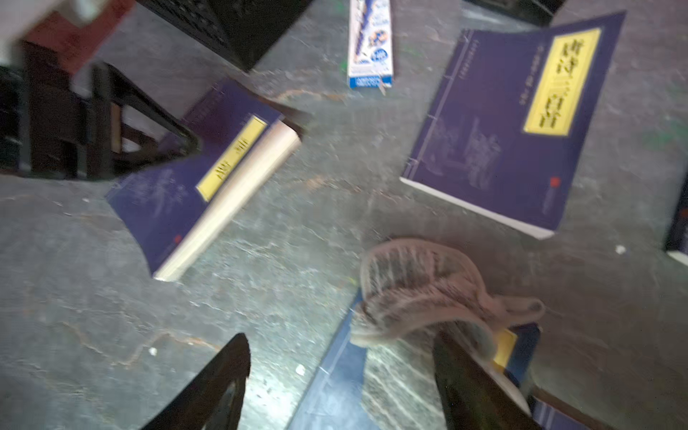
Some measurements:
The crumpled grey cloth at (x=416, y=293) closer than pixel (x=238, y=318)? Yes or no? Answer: Yes.
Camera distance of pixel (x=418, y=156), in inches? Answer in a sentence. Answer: The camera is 9.5 in from pixel (x=418, y=156).
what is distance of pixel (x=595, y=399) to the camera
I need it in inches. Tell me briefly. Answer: 7.2 in.
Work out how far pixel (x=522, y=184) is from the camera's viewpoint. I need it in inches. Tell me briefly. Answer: Estimated at 8.3 in.
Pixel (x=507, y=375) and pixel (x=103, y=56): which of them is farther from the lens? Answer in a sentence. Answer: I think pixel (x=103, y=56).
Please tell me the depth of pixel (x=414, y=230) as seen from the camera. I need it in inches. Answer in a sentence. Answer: It's roughly 9.1 in from the lens.
